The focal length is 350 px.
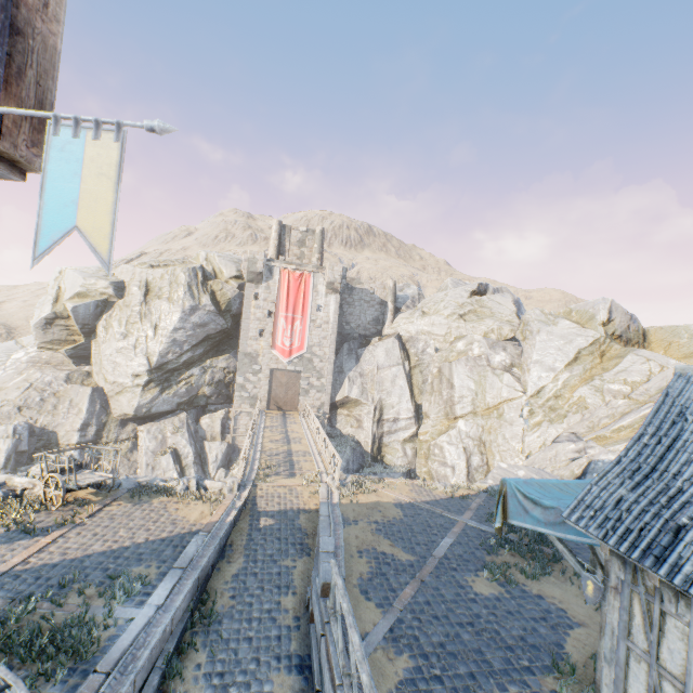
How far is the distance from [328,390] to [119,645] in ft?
90.4

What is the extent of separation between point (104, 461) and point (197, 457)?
59.5 feet

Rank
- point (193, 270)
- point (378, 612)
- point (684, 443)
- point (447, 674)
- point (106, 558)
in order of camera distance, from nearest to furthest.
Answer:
point (684, 443)
point (447, 674)
point (378, 612)
point (106, 558)
point (193, 270)

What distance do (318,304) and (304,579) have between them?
26.0 m

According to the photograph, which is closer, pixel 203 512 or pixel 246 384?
pixel 203 512

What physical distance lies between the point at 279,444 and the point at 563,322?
79.8ft

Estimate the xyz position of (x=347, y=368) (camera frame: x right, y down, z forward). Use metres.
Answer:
(0.06, 2.29, 35.69)

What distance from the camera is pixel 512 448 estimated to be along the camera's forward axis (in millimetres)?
25125

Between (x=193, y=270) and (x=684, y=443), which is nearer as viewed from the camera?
(x=684, y=443)

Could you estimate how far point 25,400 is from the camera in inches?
1133

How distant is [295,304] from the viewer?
33219 millimetres

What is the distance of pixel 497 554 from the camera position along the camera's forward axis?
11.2m

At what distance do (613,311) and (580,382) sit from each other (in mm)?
6963

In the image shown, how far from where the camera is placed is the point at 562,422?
2403 cm

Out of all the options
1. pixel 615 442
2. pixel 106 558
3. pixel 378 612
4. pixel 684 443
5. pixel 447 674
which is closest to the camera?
pixel 684 443

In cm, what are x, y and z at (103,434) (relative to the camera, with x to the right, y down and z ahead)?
(-2045, 743, 2916)

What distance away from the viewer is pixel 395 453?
31.4 m

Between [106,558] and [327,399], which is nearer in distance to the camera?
[106,558]

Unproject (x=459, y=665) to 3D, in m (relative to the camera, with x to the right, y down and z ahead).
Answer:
(2.29, 6.46, 7.02)

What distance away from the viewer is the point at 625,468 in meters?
6.32

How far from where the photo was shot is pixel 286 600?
383 inches

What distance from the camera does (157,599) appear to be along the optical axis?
7.86m

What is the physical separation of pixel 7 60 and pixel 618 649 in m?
9.74
